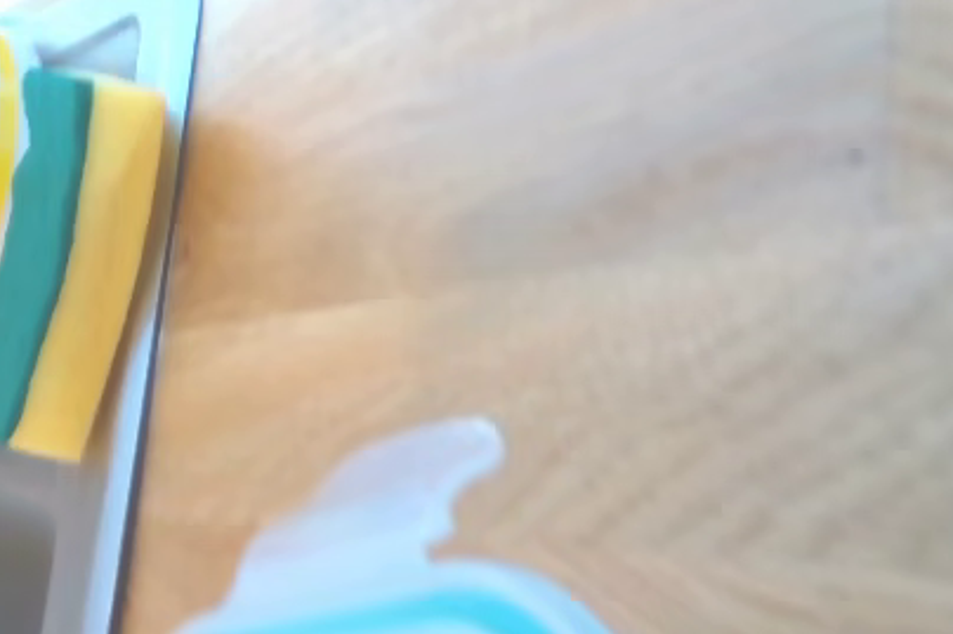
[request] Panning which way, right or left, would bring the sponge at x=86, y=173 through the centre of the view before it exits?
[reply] left
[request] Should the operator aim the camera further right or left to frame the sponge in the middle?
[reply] left
